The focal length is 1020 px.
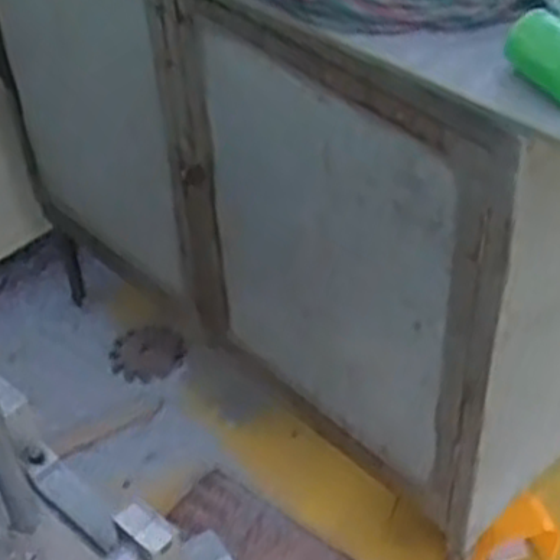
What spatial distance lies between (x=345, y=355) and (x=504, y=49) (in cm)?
54.5

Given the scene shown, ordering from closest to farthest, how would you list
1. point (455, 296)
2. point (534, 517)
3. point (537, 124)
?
point (537, 124), point (455, 296), point (534, 517)

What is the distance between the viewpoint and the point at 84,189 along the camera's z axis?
1.741 metres

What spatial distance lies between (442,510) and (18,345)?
0.925m

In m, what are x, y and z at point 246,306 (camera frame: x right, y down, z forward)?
(-0.048, 0.039, 1.484)

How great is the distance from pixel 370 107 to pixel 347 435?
58.8 centimetres

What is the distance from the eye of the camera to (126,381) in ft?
6.355

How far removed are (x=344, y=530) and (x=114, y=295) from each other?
64.1 centimetres

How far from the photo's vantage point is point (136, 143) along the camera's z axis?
4.951 feet

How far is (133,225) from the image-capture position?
5.543 ft

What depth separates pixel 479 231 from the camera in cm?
100.4

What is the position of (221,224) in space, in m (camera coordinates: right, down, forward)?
(-0.079, -0.076, 1.421)

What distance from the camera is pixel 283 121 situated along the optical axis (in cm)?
117.6

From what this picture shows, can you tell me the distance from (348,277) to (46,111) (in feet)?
2.154

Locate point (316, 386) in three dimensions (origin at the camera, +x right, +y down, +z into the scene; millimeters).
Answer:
(53, 152, 1462)

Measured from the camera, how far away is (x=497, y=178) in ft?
3.116

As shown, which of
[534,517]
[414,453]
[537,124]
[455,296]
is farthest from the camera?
[534,517]

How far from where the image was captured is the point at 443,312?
1.117m

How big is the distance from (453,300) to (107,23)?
1.956 ft

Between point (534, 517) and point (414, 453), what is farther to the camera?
point (534, 517)

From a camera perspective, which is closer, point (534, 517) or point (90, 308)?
point (534, 517)

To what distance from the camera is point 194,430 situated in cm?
187.6
